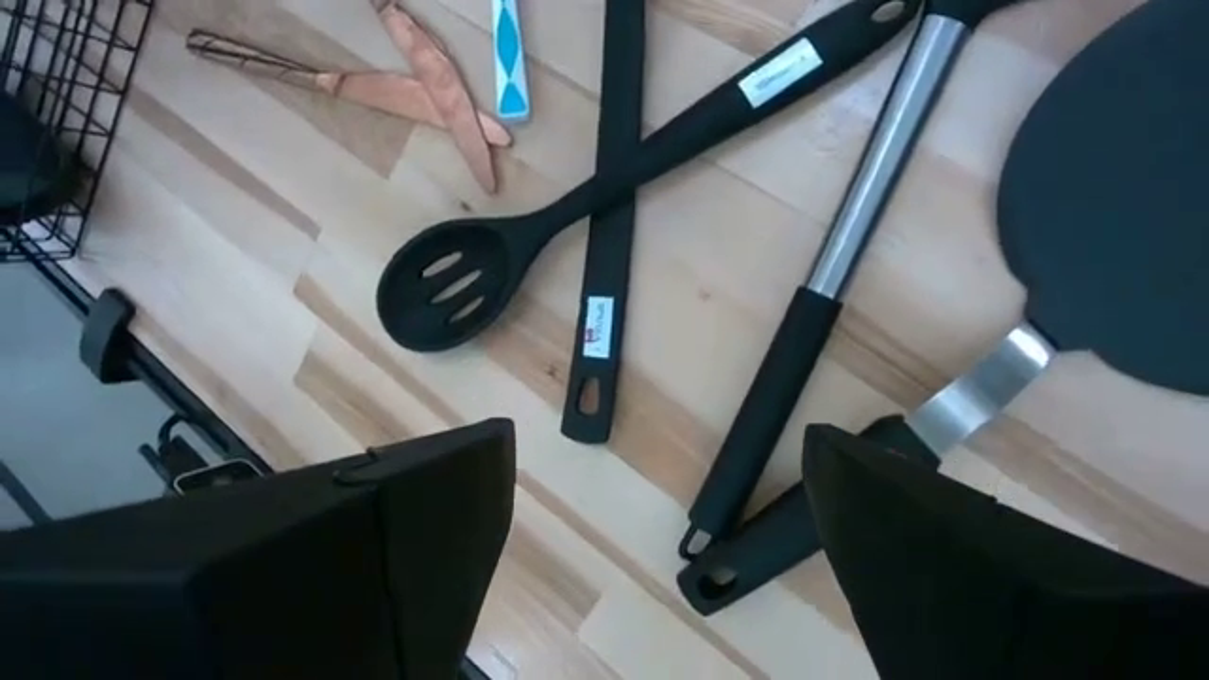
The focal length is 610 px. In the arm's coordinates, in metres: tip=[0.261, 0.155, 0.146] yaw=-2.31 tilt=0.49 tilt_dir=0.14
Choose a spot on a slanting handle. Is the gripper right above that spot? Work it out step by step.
Slanting handle: at (796, 350)
Spot straight below the gripper: (776, 371)
Gap right in the image ~ 0.007 m
Gap up in the image ~ 0.008 m
Image right, in the arm's axes = (cos(yaw), sin(yaw)) = (cos(-2.31), sin(-2.31)) = (-0.674, -0.739)
Image up, in the arm's axes = (-sin(yaw), cos(yaw)) = (0.739, -0.674)
Move = gap right * image right + gap up * image up = 0.007 * (-0.674, -0.739) + 0.008 * (0.739, -0.674) = (0.001, -0.011) m
Goal = tip + move = (0.261, 0.155) + (0.001, -0.011) = (0.262, 0.144) m
Length of the move = sqrt(0.001**2 + (-0.011)**2) = 0.011 m
Lined up (within 0.02 m)? 0.011 < 0.02, so yes
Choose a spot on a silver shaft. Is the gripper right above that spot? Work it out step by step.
Silver shaft: at (968, 405)
Spot straight below the gripper: (776, 371)
Gap right in the image ~ 0.068 m
Gap up in the image ~ -0.009 m
Image right, in the arm's axes = (cos(yaw), sin(yaw)) = (cos(-2.31), sin(-2.31)) = (-0.674, -0.739)
Image up, in the arm's axes = (-sin(yaw), cos(yaw)) = (0.739, -0.674)
Move = gap right * image right + gap up * image up = 0.068 * (-0.674, -0.739) + (-0.009) * (0.739, -0.674) = (-0.052, -0.044) m
Goal = tip + move = (0.261, 0.155) + (-0.052, -0.044) = (0.209, 0.111) m
Length of the move = sqrt((-0.052)**2 + (-0.044)**2) = 0.068 m
Lined up (within 0.02 m)? 0.068 >= 0.02, so no
